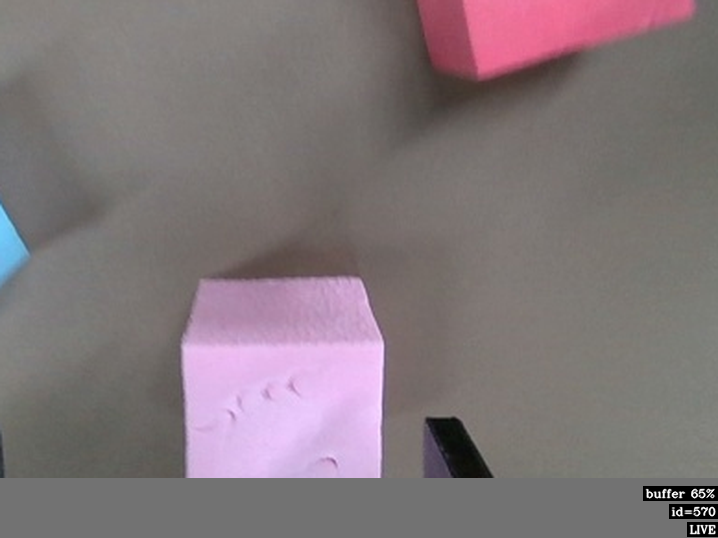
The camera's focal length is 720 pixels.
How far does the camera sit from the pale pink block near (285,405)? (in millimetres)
208 mm
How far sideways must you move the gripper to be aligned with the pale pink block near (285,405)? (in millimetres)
right: 18 mm
